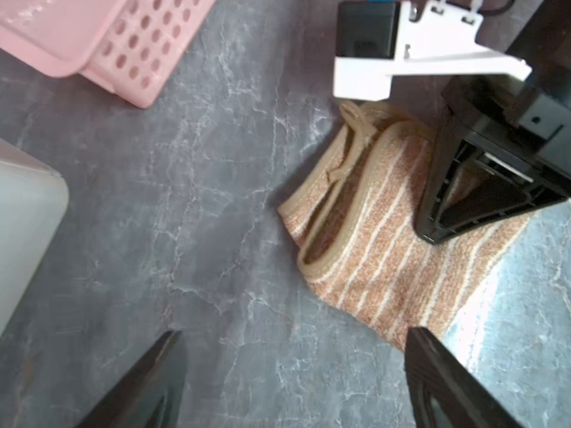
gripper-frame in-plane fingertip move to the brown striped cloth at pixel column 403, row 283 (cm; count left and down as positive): [-7.0, 6.3]
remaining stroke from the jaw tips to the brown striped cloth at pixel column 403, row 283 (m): 0.084
